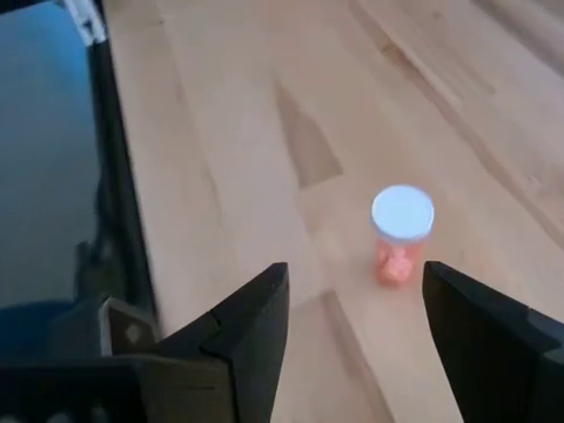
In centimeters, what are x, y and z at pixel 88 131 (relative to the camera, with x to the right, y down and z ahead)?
(-14.7, -6.2, 30.8)

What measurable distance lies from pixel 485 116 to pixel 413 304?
14.8 centimetres

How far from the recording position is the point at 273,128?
277mm

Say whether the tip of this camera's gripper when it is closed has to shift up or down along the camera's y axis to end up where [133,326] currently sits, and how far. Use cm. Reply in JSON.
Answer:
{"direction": "down", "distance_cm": 3.4}

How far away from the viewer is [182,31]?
364mm

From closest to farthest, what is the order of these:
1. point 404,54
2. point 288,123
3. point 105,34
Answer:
point 288,123, point 404,54, point 105,34

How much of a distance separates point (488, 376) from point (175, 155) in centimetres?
25.1

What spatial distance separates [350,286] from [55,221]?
197 mm

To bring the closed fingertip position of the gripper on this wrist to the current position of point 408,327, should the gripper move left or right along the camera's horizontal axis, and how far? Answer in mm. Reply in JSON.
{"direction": "right", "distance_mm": 41}

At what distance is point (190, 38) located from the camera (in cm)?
35.5

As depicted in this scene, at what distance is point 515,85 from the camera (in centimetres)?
26.0

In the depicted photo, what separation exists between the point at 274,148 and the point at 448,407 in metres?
0.19

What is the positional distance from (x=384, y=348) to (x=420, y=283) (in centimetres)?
4.0

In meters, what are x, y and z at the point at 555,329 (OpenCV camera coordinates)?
(0.047, 0.021, 0.060)

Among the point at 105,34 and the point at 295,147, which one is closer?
the point at 295,147

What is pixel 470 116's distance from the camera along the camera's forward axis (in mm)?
252

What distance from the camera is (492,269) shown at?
0.637ft

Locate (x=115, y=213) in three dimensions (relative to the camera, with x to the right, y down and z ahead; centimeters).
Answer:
(-10.7, 0.1, 26.0)

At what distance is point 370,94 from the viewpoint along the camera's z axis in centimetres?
28.0

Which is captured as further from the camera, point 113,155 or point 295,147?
point 113,155

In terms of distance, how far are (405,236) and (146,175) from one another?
0.19 m

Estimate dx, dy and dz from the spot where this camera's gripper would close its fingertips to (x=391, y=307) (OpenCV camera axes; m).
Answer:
(0.035, 0.032, 0.087)

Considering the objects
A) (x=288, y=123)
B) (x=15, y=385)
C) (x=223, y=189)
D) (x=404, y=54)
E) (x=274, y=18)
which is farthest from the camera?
(x=274, y=18)

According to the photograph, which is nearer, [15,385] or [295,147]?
[15,385]

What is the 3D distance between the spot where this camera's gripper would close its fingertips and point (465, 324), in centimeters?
3.6

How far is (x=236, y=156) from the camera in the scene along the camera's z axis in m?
0.27

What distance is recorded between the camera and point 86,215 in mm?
263
